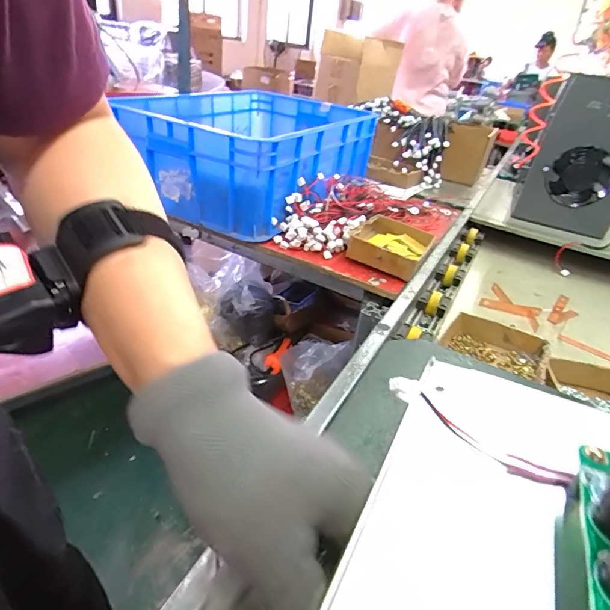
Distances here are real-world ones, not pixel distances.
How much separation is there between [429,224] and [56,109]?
94.7 cm

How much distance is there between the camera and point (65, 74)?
22.4 centimetres

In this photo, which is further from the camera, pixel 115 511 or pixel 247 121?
pixel 247 121

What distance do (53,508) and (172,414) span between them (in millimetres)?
472

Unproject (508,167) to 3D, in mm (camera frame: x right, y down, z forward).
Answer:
(811, -548, 1666)

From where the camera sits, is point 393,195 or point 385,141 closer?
point 393,195

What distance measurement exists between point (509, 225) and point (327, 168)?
511 mm

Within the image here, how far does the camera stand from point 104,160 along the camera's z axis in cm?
24.7

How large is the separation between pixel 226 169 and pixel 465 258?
57.9cm

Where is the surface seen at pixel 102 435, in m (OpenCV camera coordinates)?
(-0.628, 0.404, 1.297)

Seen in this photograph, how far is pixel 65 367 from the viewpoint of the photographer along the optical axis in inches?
55.69

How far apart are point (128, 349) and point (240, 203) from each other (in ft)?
2.099

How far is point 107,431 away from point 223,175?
3.113ft

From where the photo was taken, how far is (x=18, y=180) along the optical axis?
255 mm

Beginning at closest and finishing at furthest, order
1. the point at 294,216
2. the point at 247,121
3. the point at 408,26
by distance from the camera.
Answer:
the point at 294,216
the point at 247,121
the point at 408,26

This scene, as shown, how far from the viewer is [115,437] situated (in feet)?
4.299

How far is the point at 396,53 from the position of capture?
5.067 feet

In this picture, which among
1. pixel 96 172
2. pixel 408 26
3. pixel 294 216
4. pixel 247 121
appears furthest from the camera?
pixel 408 26

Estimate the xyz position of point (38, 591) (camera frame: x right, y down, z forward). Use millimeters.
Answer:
(-292, 314, 459)

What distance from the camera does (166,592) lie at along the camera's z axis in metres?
0.975

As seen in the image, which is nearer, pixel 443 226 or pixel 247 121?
pixel 443 226

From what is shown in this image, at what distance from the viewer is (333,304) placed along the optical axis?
125.3 centimetres

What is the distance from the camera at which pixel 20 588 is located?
42.9cm
